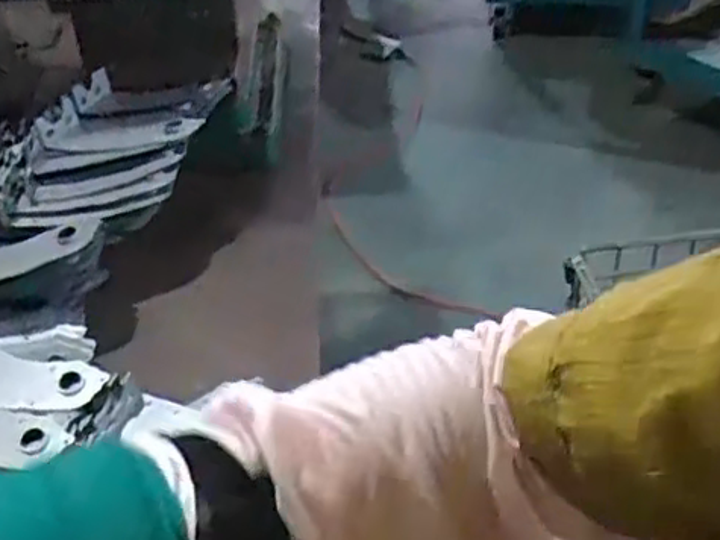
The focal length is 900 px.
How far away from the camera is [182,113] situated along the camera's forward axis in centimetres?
104.6

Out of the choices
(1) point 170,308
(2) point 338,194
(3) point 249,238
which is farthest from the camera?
(2) point 338,194

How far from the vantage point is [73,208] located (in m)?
0.936

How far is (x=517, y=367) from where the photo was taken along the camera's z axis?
0.353 meters

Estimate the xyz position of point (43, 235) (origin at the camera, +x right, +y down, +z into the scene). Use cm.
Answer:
(-32.3, -3.5, 91.2)

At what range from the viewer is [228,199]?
1.108 m

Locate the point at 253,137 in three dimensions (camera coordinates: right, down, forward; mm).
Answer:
(-130, -163, 1104)

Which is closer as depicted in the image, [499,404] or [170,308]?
[499,404]

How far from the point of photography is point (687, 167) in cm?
237.9

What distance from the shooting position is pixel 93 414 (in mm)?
811

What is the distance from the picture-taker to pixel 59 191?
3.142 ft

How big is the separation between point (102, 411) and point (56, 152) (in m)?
0.343

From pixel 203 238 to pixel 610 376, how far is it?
829mm

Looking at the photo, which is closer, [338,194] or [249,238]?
[249,238]

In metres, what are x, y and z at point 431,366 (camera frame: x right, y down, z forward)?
(0.029, 0.039, 0.367)

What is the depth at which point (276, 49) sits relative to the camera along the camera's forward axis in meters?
1.351

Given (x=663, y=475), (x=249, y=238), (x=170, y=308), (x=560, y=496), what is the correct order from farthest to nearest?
(x=249, y=238)
(x=170, y=308)
(x=560, y=496)
(x=663, y=475)

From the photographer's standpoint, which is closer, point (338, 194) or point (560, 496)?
point (560, 496)

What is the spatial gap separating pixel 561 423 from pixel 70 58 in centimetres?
113.3

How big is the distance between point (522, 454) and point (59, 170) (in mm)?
762

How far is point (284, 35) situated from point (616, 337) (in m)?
1.132

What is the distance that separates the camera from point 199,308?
103.4cm

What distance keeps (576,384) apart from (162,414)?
1.867 ft
